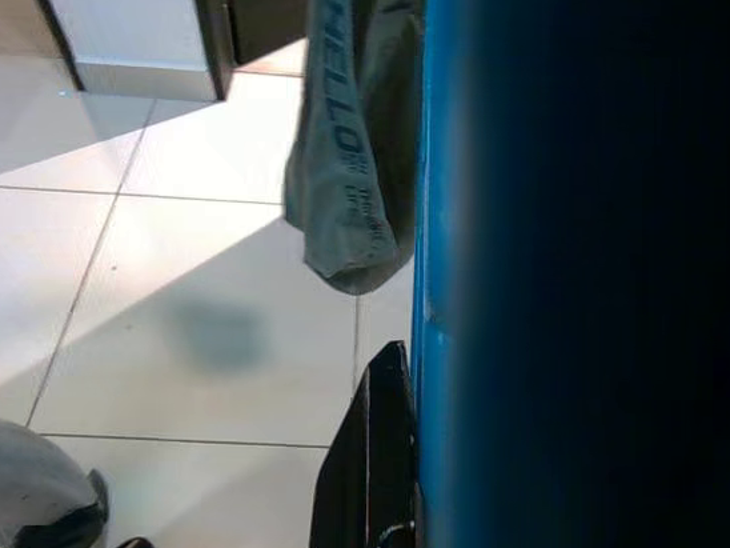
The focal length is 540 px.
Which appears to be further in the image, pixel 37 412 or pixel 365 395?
pixel 37 412

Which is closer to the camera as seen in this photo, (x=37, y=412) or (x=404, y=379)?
(x=404, y=379)

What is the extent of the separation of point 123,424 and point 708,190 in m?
0.913

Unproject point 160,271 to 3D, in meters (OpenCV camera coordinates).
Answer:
(-0.378, -0.005, 0.999)

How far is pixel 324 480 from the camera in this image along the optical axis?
7.6 cm

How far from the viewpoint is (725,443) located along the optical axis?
0.060 metres

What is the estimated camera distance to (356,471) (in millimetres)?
73

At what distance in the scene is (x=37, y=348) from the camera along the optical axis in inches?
34.76

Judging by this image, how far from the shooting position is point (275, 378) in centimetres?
90.3

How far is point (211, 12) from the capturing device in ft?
3.509

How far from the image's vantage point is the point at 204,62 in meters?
1.153

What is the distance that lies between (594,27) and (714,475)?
51 mm

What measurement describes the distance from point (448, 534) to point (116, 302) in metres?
0.989

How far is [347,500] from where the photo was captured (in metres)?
0.071

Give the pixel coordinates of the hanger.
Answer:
[546, 291]

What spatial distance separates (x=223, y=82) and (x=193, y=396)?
27.84 inches

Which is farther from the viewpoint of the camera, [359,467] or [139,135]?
[139,135]

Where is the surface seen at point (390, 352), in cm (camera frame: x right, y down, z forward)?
(0.4, 1.3, 9.2)
